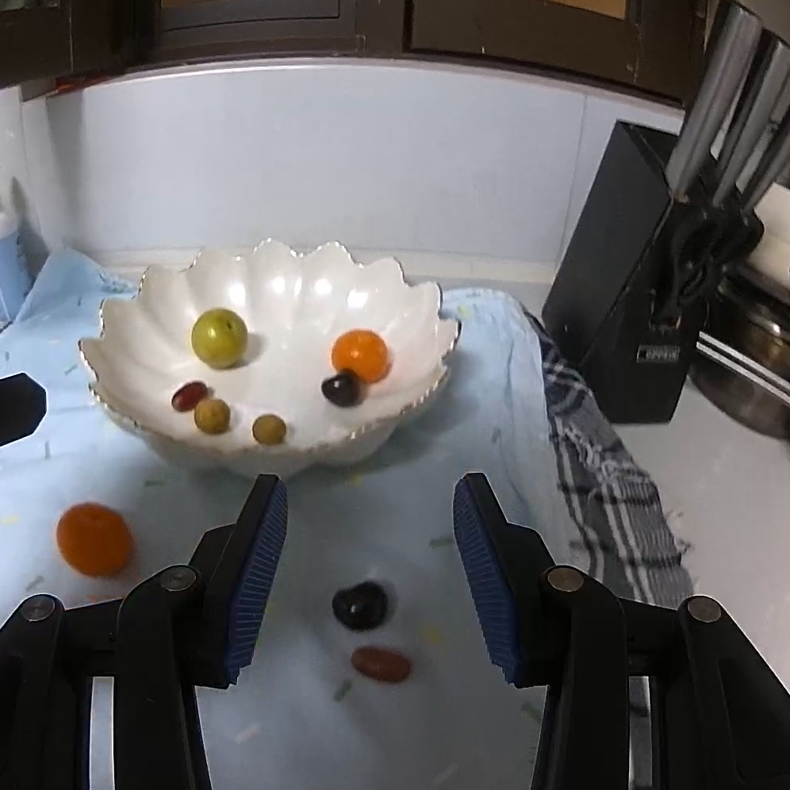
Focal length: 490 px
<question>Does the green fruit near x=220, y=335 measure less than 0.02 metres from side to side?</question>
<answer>No.</answer>
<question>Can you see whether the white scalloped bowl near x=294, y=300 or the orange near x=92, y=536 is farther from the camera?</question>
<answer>The white scalloped bowl.</answer>
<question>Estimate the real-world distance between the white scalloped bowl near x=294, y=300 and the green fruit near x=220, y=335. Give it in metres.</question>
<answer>0.105 metres.</answer>
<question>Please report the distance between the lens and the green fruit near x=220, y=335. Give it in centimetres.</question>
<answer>37.5 centimetres.</answer>
